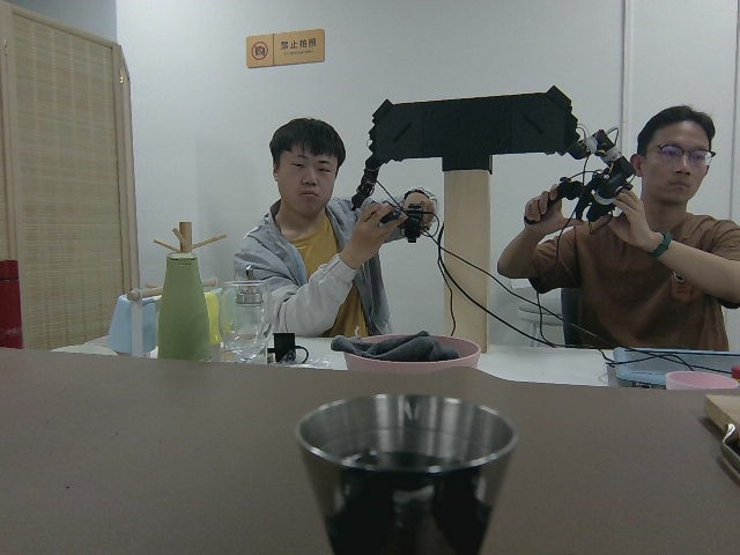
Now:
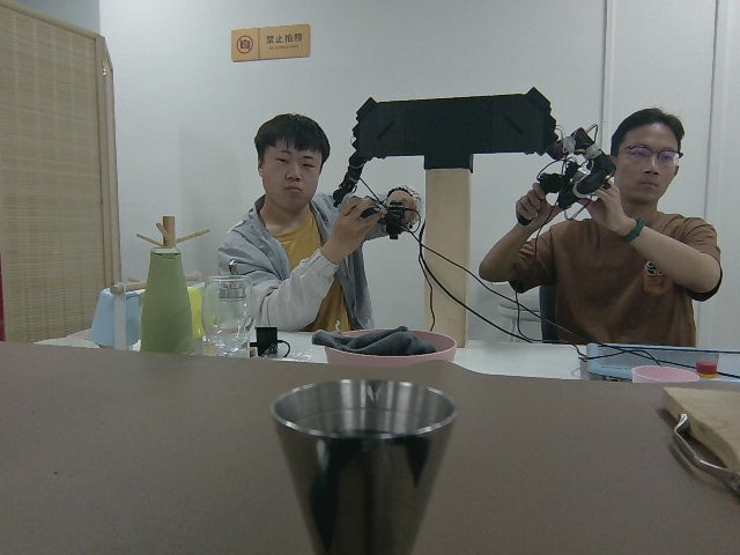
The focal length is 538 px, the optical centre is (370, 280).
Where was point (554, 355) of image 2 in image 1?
[580, 360]
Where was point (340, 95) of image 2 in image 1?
[355, 99]
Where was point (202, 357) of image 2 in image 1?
[220, 364]
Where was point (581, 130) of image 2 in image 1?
[601, 131]
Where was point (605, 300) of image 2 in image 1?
[629, 302]
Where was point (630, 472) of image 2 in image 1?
[679, 488]
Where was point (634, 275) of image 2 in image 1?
[661, 281]
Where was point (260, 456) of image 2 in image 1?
[281, 469]
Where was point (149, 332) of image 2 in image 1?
[166, 338]
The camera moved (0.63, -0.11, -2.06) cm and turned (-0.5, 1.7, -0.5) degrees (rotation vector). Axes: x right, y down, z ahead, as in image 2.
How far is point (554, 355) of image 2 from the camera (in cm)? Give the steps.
Match in image 1: (580, 360)
Lens distortion: small
Without the rotation = (580, 360) rotated by (0.5, -1.7, 0.5) degrees = (561, 356)
Parallax in x = 561 - 554 = 7 px, too small to triangulate
Depth ≈ 113.2 cm
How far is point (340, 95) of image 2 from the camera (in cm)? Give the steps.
Match in image 1: (355, 99)
Lens distortion: small
Without the rotation = (355, 99) rotated by (0.5, -1.7, 0.5) degrees = (341, 93)
Parallax in y = 93 - 95 = -2 px, too small to triangulate
Depth ≈ 254.0 cm
